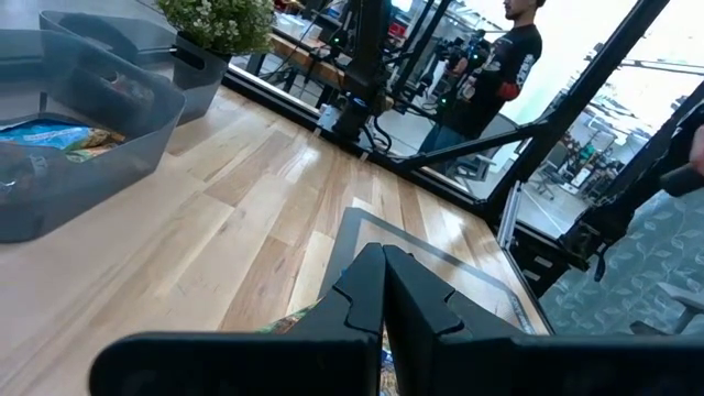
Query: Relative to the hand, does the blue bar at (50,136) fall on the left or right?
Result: Left.
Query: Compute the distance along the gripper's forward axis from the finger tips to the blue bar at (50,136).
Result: Approx. 9.3 in.
